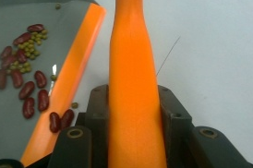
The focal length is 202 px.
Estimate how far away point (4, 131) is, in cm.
14.8
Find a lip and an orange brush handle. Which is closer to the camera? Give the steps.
Lip: at (68, 79), depth ~ 16.2 cm
Orange brush handle: at (136, 108), depth ~ 8.6 cm
Comparison: 8.6 < 16.2
Closer: orange brush handle
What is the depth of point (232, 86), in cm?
17.1
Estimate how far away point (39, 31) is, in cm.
19.0
